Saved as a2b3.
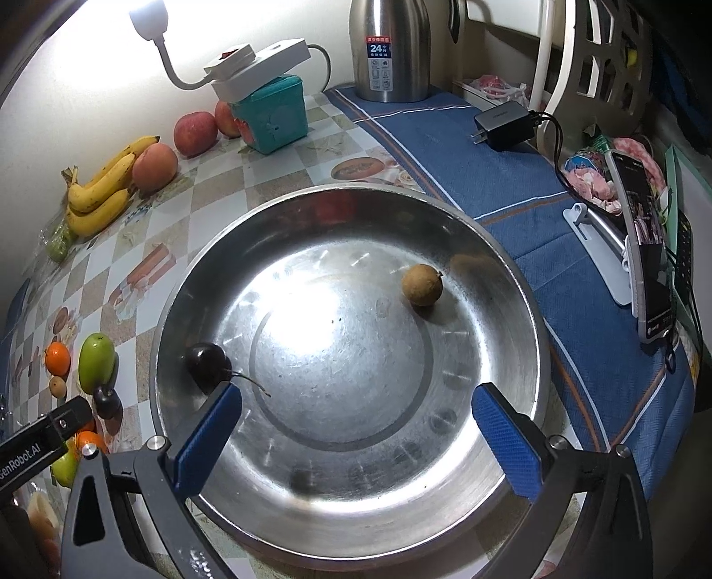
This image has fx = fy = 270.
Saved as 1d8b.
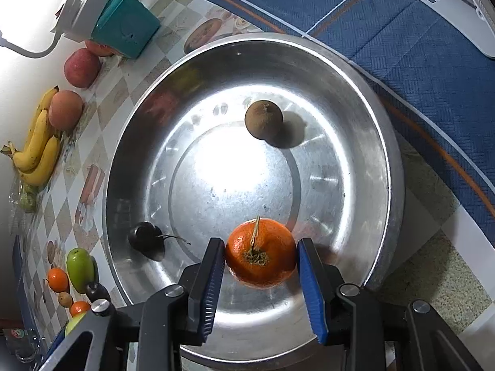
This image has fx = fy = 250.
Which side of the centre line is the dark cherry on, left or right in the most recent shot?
left
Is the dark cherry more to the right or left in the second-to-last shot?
left
